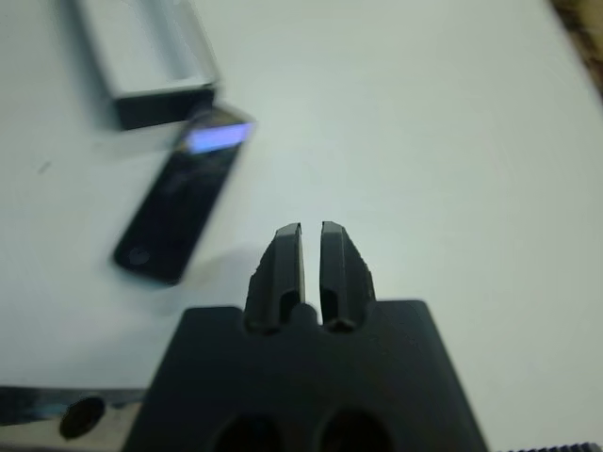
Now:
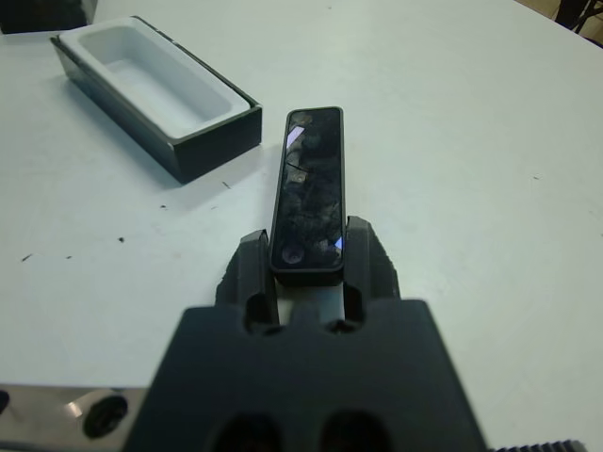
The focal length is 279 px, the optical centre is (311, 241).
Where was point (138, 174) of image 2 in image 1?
[86, 107]
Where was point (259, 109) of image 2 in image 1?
[215, 88]
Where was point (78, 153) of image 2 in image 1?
[40, 67]
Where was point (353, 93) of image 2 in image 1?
[330, 93]
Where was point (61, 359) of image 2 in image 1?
out of view
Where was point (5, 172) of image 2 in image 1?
out of view
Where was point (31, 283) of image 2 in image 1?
out of view
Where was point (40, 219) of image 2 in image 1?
out of view
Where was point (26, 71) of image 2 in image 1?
out of view
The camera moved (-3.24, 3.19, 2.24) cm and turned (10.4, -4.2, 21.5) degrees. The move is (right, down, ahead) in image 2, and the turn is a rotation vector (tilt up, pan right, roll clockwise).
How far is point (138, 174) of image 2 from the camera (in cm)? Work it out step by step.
In image 1: (86, 107)
Lens distortion: small
Without the rotation = (86, 107) rotated by (-10.4, 4.2, -21.5) degrees = (105, 247)
Disparity in y = 247 - 174 = 73 px
Pixels from centre = 247 - 241 = 6 px
Depth = (focal length * move down - pixels from centre * move ahead) / disparity = (279 * 3.19 - 6 * 2.24) / 73 = (890.01 - 13.44) / 73 = 876.57 / 73 = 12.0 cm
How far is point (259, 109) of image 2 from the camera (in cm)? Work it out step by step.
In image 1: (215, 88)
Lens distortion: small
Without the rotation = (215, 88) rotated by (-10.4, 4.2, -21.5) degrees = (207, 187)
Disparity in y = 187 - 109 = 78 px
Pixels from centre = 187 - 241 = -54 px
Depth = (focal length * move down - pixels from centre * move ahead) / disparity = (279 * 3.19 - (-54) * 2.24) / 78 = (890.01 - (-120.96)) / 78 = 1010.97 / 78 = 13.0 cm
